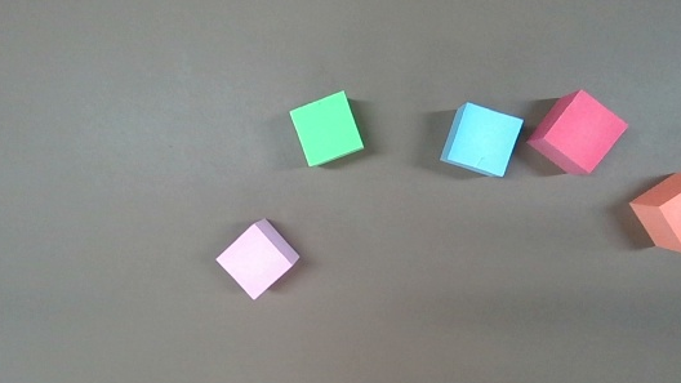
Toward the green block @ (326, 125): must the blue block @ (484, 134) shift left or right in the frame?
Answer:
left
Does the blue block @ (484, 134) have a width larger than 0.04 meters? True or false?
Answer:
True
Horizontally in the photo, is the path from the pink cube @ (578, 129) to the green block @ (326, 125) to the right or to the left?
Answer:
left
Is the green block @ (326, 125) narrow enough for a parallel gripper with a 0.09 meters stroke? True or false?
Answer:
True
